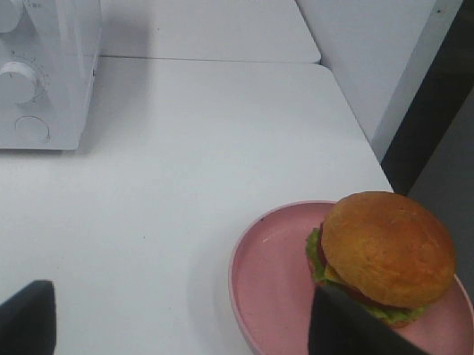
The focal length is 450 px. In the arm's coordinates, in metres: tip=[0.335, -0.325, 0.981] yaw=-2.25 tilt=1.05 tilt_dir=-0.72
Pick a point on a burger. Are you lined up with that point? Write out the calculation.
Burger: pixel (386, 248)
Where the gripper would land if lowered straight down: below the image
Gap right in the image ≈ 0.154 m
Gap up in the image ≈ 0.121 m
Image right, in the arm's axes = (cos(yaw), sin(yaw)) = (cos(-2.25), sin(-2.25)) = (-0.628, -0.778)
Image up, in the arm's axes = (-sin(yaw), cos(yaw)) = (0.778, -0.628)
Move = gap right * image right + gap up * image up = 0.154 * (-0.628, -0.778) + 0.121 * (0.778, -0.628) = (-0.003, -0.196) m
Target = tip + move = (0.335, -0.325) + (-0.003, -0.196) = (0.332, -0.521) m
Length of the move = sqrt((-0.003)^2 + (-0.196)^2) = 0.196 m
Lined up (within 0.02 m)? 0.196 >= 0.02, so no
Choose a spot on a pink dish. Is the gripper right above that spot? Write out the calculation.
Pink dish: pixel (270, 280)
Where the gripper would land if lowered straight down: below the image
Gap right in the image ≈ 0.097 m
Gap up in the image ≈ 0.146 m
Image right, in the arm's axes = (cos(yaw), sin(yaw)) = (cos(-2.25), sin(-2.25)) = (-0.628, -0.778)
Image up, in the arm's axes = (-sin(yaw), cos(yaw)) = (0.778, -0.628)
Move = gap right * image right + gap up * image up = 0.097 * (-0.628, -0.778) + 0.146 * (0.778, -0.628) = (0.053, -0.167) m
Target = tip + move = (0.335, -0.325) + (0.053, -0.167) = (0.388, -0.492) m
Length of the move = sqrt(0.053^2 + (-0.167)^2) = 0.175 m
Lined up (within 0.02 m)? 0.175 >= 0.02, so no
